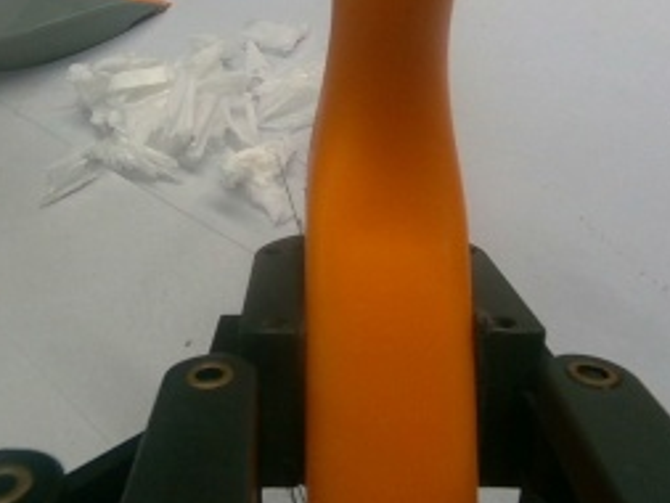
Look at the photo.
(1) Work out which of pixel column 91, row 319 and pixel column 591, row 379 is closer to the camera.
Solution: pixel column 591, row 379
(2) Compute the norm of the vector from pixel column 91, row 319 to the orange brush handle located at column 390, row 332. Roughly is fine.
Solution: ~20 cm
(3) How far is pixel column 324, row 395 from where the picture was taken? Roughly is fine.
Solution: ~7 cm
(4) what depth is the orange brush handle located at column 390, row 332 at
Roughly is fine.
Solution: ~7 cm
